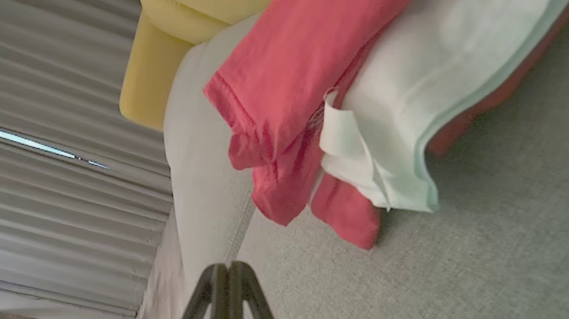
> Which is at less depth: the point at (x=446, y=266) or the point at (x=153, y=50)?
point at (x=446, y=266)
> Estimate how far the point at (x=157, y=85) lies from the point at (x=88, y=176) in the physical scene. [m] Number only.
1.37
> Tell me the distance between the camera and the point at (x=157, y=85). [m] Number only.
2.73
> Can you tell me whether the point at (x=539, y=243) or the point at (x=142, y=218) is closer to the camera?
point at (x=539, y=243)
> Is the point at (x=88, y=176) less than 7 m away from where the picture was taken?
Yep.
> The point at (x=156, y=43) is how far from the camera? [m] Number only.
2.66
> Between the point at (x=153, y=50) and the point at (x=446, y=266), what's the distance? [m] Number only.
2.75
